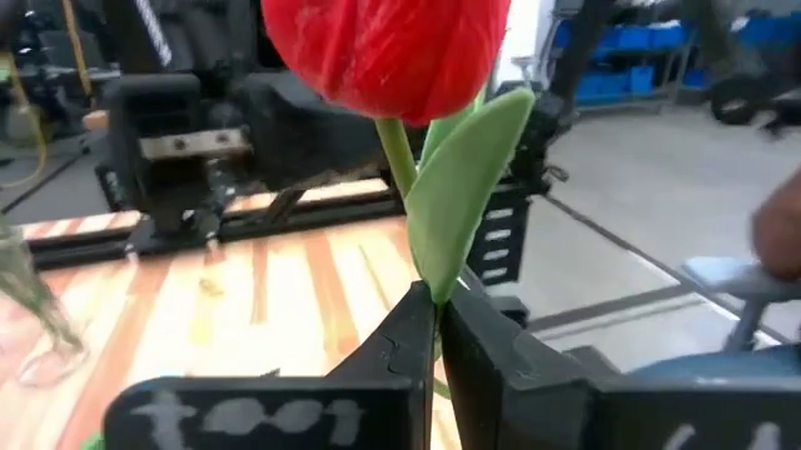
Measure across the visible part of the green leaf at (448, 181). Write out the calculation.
Real size ≈ 1.7 cm
Opposite edges: (421, 169), (488, 198)
Apparent size = √((488 - 421)² + (198 - 169)²) = 73 px
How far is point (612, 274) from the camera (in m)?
1.974
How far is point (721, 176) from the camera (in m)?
3.088
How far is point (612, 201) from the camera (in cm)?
272.8
